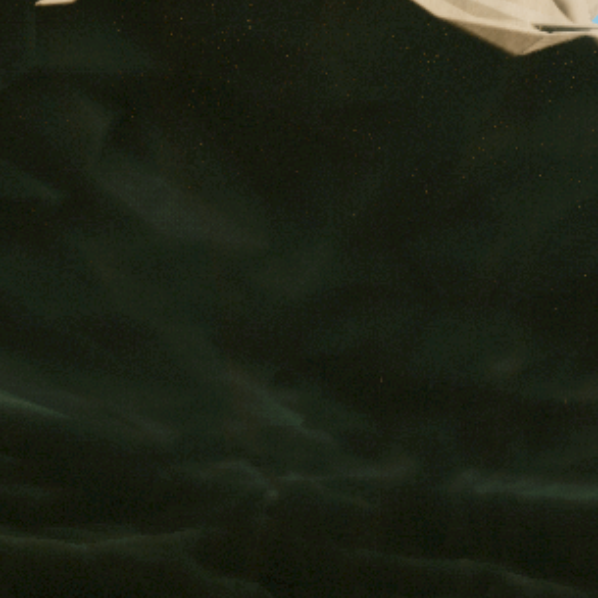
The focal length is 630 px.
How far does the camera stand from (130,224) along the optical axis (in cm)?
567

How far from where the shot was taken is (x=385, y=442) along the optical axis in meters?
7.41

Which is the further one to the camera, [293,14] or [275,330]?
[275,330]

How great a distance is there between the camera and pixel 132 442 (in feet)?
30.4

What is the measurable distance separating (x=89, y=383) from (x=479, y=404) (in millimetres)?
4624

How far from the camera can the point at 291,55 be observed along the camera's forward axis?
458cm

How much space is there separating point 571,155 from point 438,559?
626 centimetres

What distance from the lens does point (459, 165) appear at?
5255 millimetres

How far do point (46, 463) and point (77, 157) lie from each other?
5.56 meters

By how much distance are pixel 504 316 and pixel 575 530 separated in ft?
13.6

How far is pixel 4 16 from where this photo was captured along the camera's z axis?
15.3ft

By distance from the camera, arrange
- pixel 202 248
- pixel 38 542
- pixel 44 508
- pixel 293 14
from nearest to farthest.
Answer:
pixel 293 14 < pixel 202 248 < pixel 44 508 < pixel 38 542

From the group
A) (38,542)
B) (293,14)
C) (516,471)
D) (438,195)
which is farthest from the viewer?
(38,542)

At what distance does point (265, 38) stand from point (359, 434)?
4.68 m

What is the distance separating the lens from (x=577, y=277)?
19.9 ft

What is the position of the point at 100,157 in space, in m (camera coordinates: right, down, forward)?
(-1.57, -1.13, 5.09)

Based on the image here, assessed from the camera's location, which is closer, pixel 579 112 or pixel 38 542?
pixel 579 112

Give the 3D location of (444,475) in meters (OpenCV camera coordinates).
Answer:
(1.90, 2.29, 8.07)

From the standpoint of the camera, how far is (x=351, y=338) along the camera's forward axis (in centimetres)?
661

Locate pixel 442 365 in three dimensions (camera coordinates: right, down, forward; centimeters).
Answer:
(160, 74, 690)

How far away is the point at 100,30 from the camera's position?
173 inches

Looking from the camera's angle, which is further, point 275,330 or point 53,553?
point 53,553

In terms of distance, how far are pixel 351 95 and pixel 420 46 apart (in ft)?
2.05
